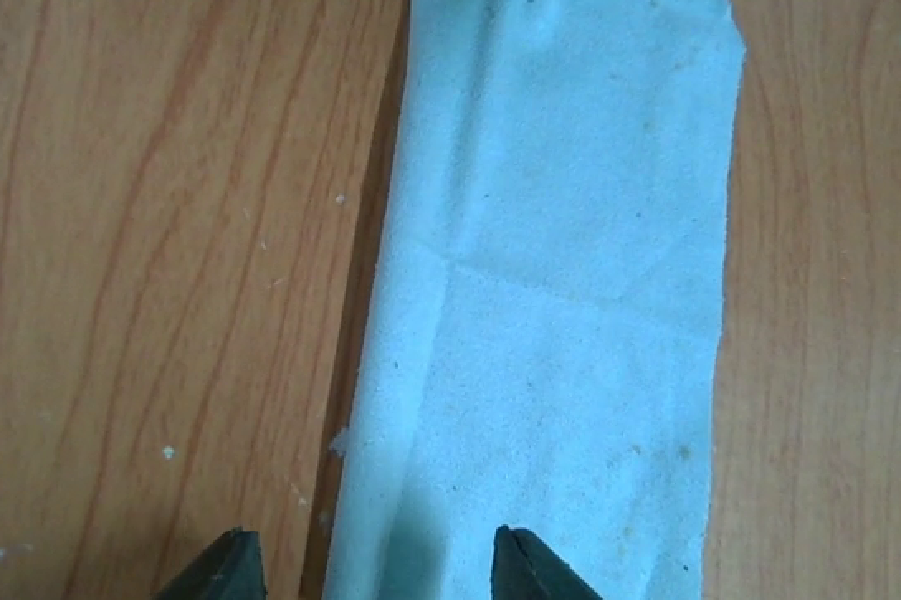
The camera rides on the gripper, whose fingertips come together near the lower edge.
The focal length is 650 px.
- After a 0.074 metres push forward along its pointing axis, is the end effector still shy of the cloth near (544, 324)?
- No.
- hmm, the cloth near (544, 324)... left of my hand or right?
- Right.
